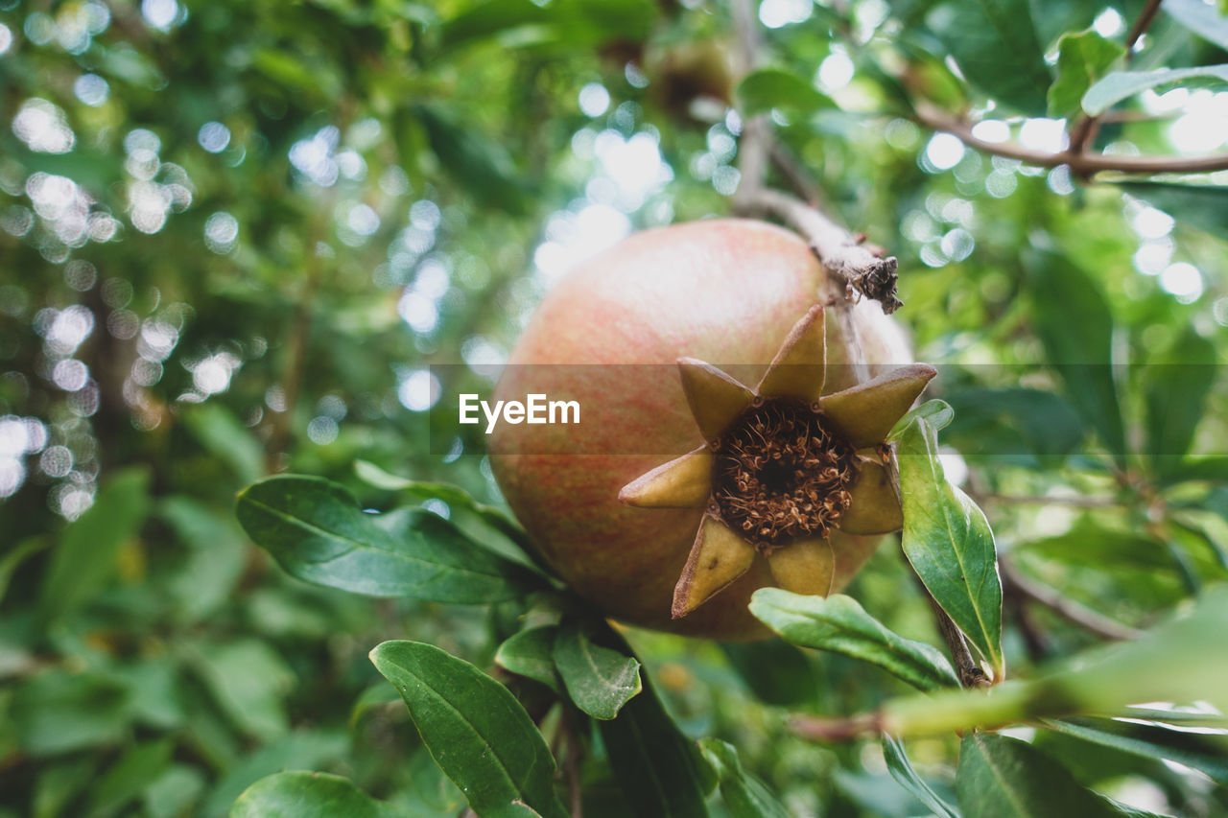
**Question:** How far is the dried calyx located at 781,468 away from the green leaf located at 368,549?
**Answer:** About 3.0 inches.

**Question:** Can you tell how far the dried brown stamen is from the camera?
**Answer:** About 5.3 inches.

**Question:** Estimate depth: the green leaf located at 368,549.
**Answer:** About 6.2 inches.

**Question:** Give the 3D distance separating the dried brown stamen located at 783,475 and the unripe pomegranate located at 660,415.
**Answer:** About 0.8 inches.

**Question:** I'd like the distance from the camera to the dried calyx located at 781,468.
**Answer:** About 5.3 inches.

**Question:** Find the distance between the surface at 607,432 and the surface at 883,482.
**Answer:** About 1.7 inches.

